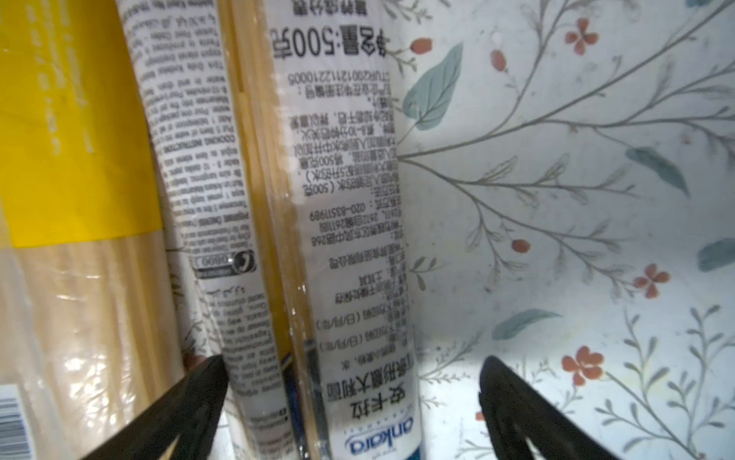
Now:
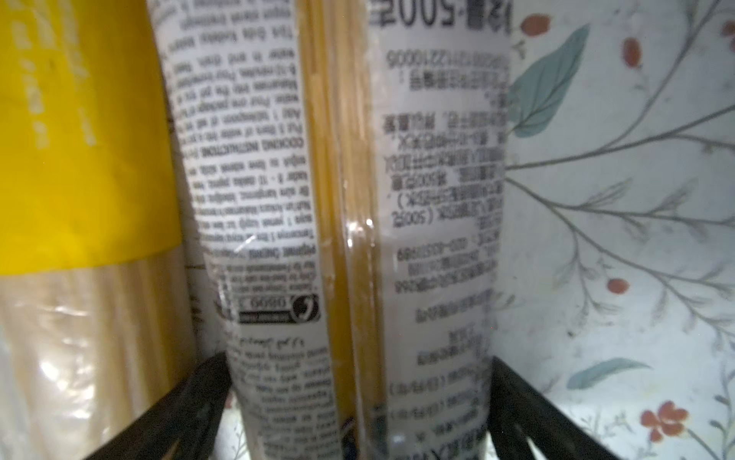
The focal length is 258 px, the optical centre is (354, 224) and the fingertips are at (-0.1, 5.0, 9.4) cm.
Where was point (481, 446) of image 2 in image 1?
[405, 378]
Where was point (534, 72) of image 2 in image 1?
[425, 80]
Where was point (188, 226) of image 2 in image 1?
[167, 217]
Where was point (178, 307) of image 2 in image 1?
[159, 279]
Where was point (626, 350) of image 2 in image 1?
[537, 302]
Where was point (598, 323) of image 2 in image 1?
[510, 279]
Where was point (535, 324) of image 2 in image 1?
[456, 283]
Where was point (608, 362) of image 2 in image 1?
[524, 313]
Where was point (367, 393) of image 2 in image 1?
[298, 330]
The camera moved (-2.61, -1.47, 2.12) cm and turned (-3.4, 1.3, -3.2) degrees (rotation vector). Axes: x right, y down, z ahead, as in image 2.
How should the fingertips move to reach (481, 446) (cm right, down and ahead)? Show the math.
Same point in image 1: (405, 378)
Lens distortion: small
With the camera's turn undone = (405, 378) rotated by (3.4, -1.3, 3.2) degrees = (389, 360)
Parallax in x = 389 - 481 = -92 px
Pixels from centre = 389 - 354 = 35 px
Depth = (focal length * move right - pixels from centre * move ahead) / parallax = (258 * (-2.61) - 35 * 2.12) / (-92) = (-673.38 - 74.2) / (-92) = -747.58 / (-92) = 8.1 cm
Right of the camera ~ 4.0 cm
Down from the camera ~ 6.6 cm
Offset = (right, down, depth) - fingertips = (4.0, 6.6, 8.1) - (-0.1, 5.0, 9.4) = (4.1, 1.6, -1.3) cm
Is that point where the fingertips would close? maybe
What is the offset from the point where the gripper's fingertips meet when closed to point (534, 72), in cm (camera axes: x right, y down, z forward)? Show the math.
Same point in image 1: (425, 80)
Lens distortion: small
With the camera's turn undone = (425, 80) rotated by (3.4, -1.3, 3.2) degrees = (430, 64)
Parallax in x = 430 - 534 = -104 px
Pixels from centre = 430 - 354 = 76 px
Depth = (focal length * move right - pixels from centre * move ahead) / parallax = (258 * (-2.61) - 76 * 2.12) / (-104) = (-673.38 - 161.12) / (-104) = -834.5 / (-104) = 8.0 cm
Right of the camera ~ 5.7 cm
Down from the camera ~ -4.5 cm
Offset = (right, down, depth) - fingertips = (5.7, -4.5, 8.0) - (-0.1, 5.0, 9.4) = (5.8, -9.5, -1.4) cm
Is that point where the fingertips would close? no
